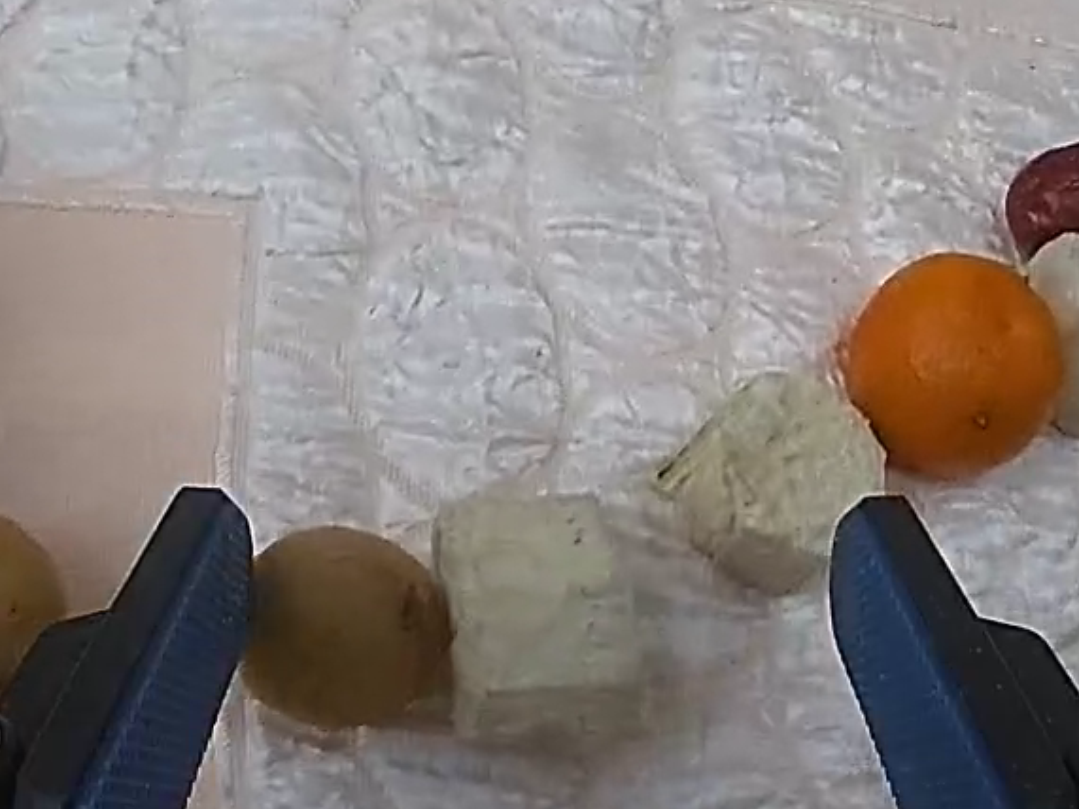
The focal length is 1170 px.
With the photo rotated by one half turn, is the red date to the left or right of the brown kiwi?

left

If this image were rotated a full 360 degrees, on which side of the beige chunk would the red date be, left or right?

right

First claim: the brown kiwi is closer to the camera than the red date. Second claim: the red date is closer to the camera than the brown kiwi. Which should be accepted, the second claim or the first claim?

the first claim

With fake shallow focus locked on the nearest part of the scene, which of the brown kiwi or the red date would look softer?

the red date

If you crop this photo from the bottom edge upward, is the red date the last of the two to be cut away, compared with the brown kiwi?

yes

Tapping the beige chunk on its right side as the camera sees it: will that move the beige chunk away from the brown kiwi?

no

